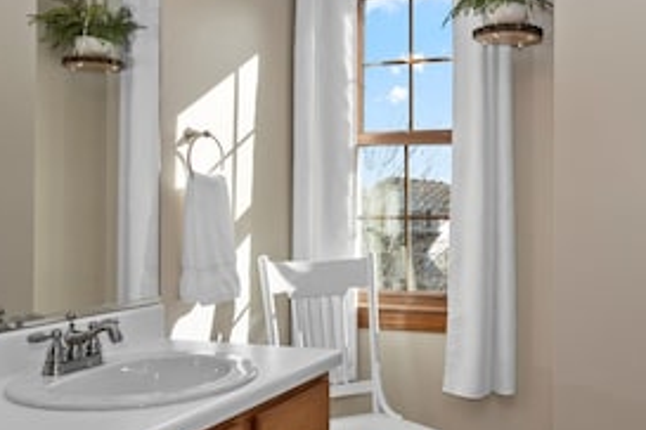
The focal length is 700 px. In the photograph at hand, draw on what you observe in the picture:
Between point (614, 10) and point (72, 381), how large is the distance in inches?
71.1

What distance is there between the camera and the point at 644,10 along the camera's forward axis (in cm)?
201

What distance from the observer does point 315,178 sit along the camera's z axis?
2744 mm

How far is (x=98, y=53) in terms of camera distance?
1.91 m

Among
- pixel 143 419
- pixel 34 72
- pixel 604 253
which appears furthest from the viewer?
pixel 604 253

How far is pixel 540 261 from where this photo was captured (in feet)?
8.11

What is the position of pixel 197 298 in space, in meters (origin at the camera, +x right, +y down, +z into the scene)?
(-0.36, 0.25, 2.19)

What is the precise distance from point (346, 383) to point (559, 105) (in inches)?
49.9

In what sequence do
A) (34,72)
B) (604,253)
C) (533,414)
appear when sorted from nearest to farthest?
1. (34,72)
2. (604,253)
3. (533,414)

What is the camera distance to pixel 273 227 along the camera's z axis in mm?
2748

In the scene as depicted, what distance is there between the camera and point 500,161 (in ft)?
8.02

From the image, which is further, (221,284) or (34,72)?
(221,284)

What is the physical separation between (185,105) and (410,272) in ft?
3.55

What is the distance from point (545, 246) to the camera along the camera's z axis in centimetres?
246

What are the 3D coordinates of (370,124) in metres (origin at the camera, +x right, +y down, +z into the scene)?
(0.21, -0.37, 2.83)

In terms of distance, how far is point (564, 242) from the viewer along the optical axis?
2.15m

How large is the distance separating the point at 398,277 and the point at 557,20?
1.17 meters

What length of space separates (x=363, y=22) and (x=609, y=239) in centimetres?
137

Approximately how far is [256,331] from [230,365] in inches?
37.9

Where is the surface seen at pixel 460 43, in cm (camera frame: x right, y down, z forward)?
(51, -63, 250)

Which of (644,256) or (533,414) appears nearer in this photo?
(644,256)

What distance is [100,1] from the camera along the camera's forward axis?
1.92 metres

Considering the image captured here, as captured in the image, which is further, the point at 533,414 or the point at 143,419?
the point at 533,414
